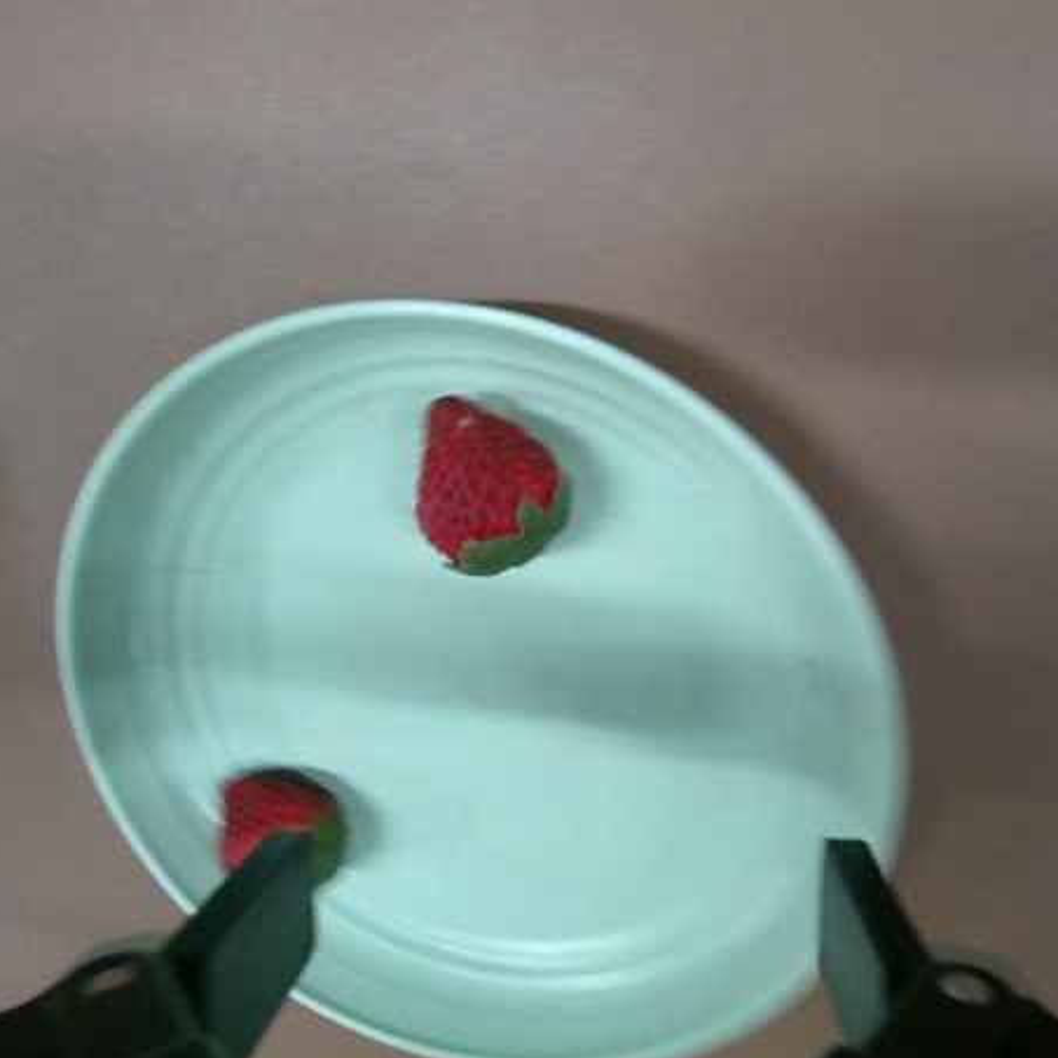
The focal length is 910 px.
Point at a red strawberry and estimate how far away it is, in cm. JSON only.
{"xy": [495, 492], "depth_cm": 18.0}
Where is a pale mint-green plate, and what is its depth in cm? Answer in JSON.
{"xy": [595, 752], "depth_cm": 22.7}
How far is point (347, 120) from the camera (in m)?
0.188
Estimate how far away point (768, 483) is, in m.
0.170
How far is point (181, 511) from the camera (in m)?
0.216
